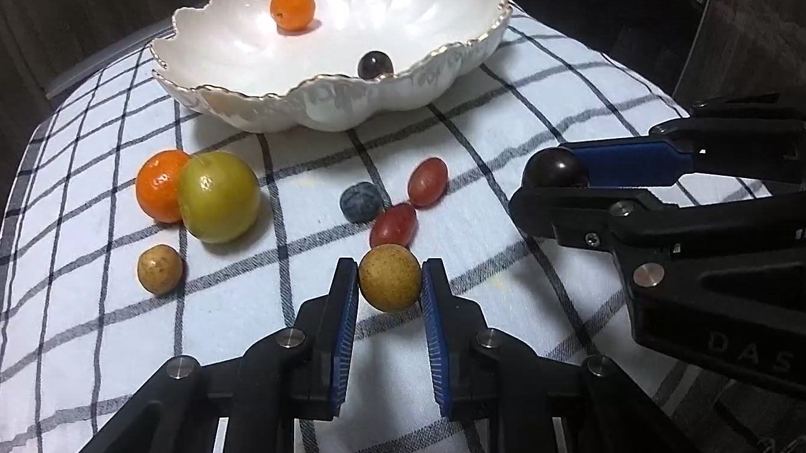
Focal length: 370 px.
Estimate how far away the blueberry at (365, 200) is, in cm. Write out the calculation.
True size ≈ 2.2 cm
Edge pixels: (341, 210), (381, 195)
Size in pixels = sqrt((381 - 341)^2 + (210 - 195)^2) = 43 px
Distance = focal length * true size / size in pixels = 370 * 2.2 / 43 = 18.9 cm
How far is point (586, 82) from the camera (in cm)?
25.0
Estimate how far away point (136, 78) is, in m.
0.327
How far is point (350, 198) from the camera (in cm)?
18.7
